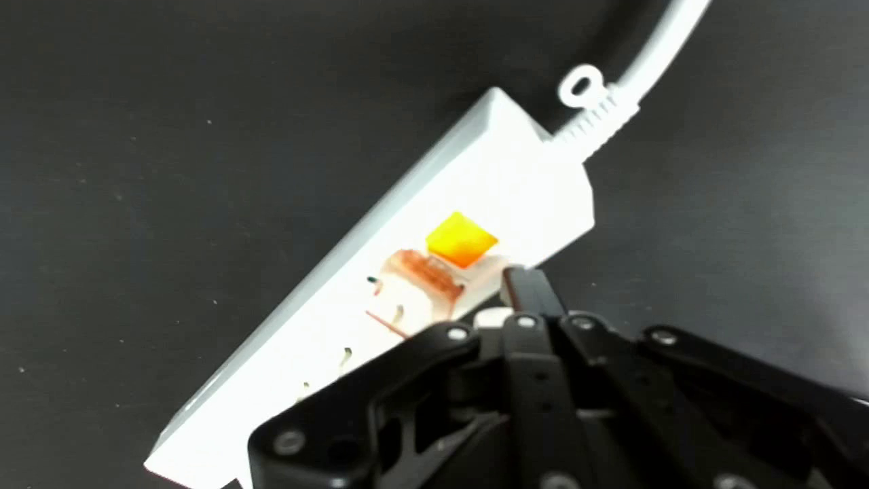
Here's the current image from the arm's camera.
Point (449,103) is 0.0 cm above the table.
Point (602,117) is 1.8 cm above the table.
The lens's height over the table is 17.6 cm.
